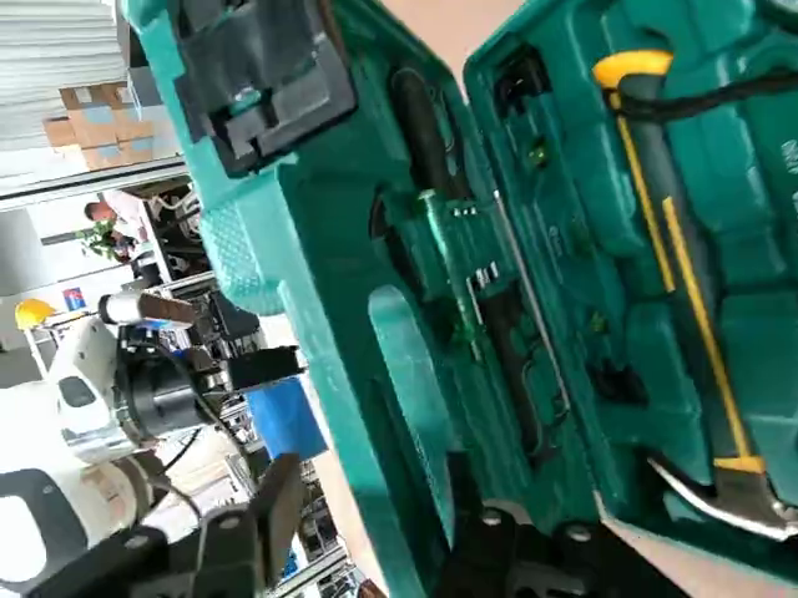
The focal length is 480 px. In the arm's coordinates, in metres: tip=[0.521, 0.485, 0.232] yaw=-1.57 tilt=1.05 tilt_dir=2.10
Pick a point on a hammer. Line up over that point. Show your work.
Hammer: at (673, 249)
Where the gripper would land: (429, 439)
Error right in the image: about -0.022 m (as if seen from straight overhead; perspective puts the point's pixel right of the landing spot)
Error up in the image: about 0.013 m
Image right, in the arm's axes = (cos(yaw), sin(yaw)) = (cos(-1.57), sin(-1.57)) = (0.001, -1.000)
Image up, in the arm's axes = (-sin(yaw), cos(yaw)) = (1.000, 0.001)
Move = error right * image right + error up * image up = -0.022 * (0.001, -1.000) + 0.013 * (1.000, 0.001) = (0.013, 0.022) m
New position = tip + move = (0.521, 0.485) + (0.013, 0.022) = (0.534, 0.507) m
Length of the move = sqrt(0.013^2 + 0.022^2) = 0.026 m
Lined up before the move (within 0.02 m)? 0.026 >= 0.02, so no
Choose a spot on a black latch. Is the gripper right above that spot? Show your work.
Black latch: at (257, 70)
Where the gripper would land: (429, 439)
Error right in the image: about -0.039 m
Error up in the image: about 0.115 m
Image right, in the arm's axes = (cos(yaw), sin(yaw)) = (cos(-1.57), sin(-1.57)) = (0.001, -1.000)
Image up, in the arm's axes = (-sin(yaw), cos(yaw)) = (1.000, 0.001)
Move = error right * image right + error up * image up = -0.039 * (0.001, -1.000) + 0.115 * (1.000, 0.001) = (0.115, 0.039) m
New position = tip + move = (0.521, 0.485) + (0.115, 0.039) = (0.636, 0.524) m
Length of the move = sqrt(0.115^2 + 0.039^2) = 0.121 m
Lined up (within 0.02 m)? 0.121 >= 0.02, so no
